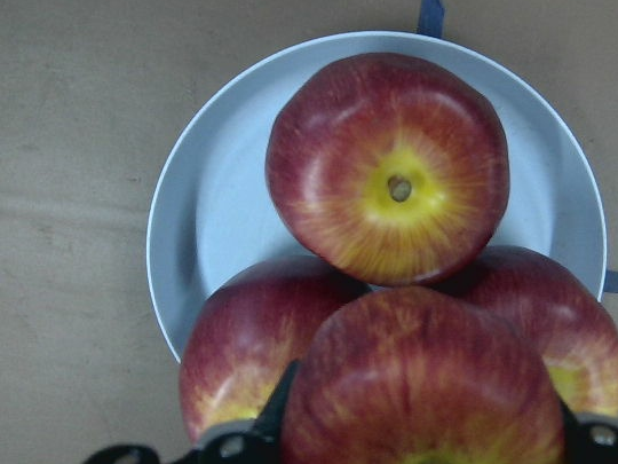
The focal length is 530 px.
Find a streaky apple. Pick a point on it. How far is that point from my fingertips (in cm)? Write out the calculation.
Where the fingertips would meet: at (408, 384), depth ~ 16.0 cm
Streaky apple: at (387, 159), depth ~ 15.0 cm
Forward = object depth - fingertip depth = 15.0 - 16.0 = -1.0 cm
Right of the fingertips ~ -0.7 cm
Down from the fingertips ~ -6.7 cm
Distance = sqrt(forward**2 + right**2 + down**2) = sqrt((-1.0)**2 + (-0.7)**2 + (-6.7)**2) = 6.8 cm
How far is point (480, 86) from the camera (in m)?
0.206
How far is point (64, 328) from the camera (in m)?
0.239
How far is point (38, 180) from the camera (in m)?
0.224
